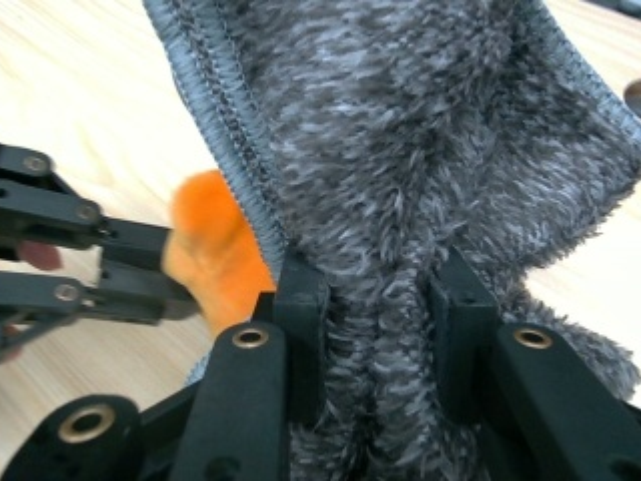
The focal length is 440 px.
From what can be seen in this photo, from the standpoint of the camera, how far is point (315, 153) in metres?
0.08

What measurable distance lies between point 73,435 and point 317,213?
50mm

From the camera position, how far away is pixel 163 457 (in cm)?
6.4

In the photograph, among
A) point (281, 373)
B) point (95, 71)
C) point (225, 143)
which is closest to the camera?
point (281, 373)

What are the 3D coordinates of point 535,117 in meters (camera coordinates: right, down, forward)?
(0.051, -0.029, 0.102)

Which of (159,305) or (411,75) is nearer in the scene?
(411,75)

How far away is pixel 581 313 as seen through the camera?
0.22m

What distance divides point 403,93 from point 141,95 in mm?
291

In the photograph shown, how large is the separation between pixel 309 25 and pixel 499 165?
0.184 feet

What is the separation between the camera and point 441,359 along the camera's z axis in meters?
0.08

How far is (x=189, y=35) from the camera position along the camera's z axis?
80 millimetres

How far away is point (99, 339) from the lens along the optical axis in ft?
0.75

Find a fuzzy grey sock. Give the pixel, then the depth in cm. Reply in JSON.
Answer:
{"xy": [427, 151], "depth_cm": 8.5}

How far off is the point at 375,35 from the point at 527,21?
0.132ft

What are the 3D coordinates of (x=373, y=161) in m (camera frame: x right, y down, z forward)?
(0.010, -0.015, 0.080)

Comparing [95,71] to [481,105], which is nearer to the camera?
[481,105]

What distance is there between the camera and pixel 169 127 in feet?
0.99

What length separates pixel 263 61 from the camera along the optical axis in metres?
0.08
